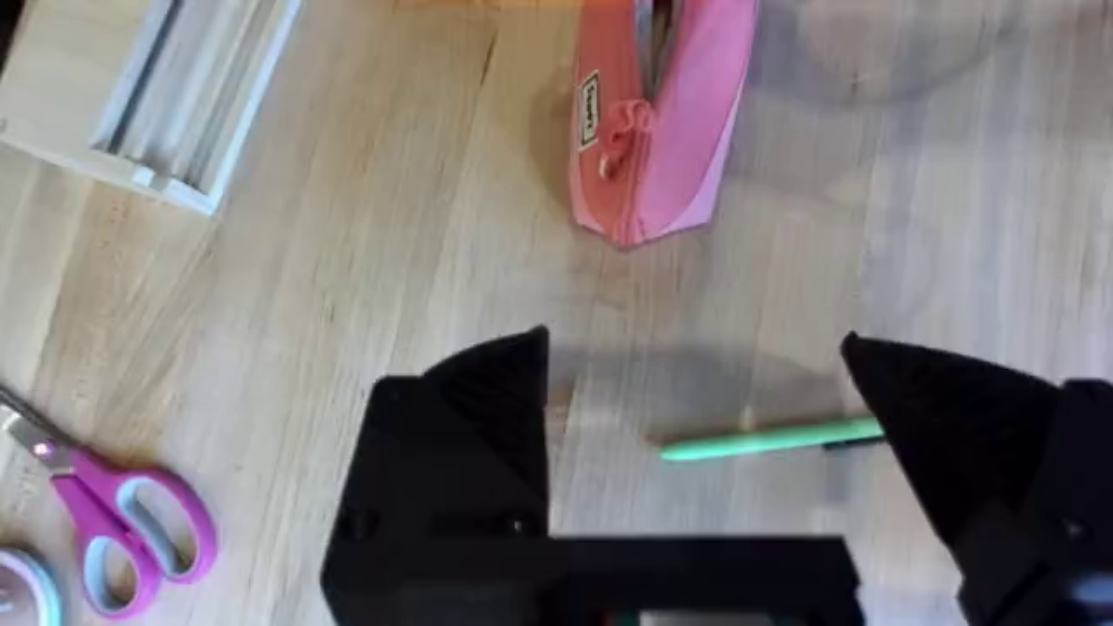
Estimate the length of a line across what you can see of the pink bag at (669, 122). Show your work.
Real size ≈ 8.3 cm
Edge pixels: (574, 116), (732, 126)
Size in the image = sqrt((732 - 574)^2 + (126 - 116)^2) = 158 px
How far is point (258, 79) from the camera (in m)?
0.389
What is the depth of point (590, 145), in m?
0.314
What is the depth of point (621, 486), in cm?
34.0
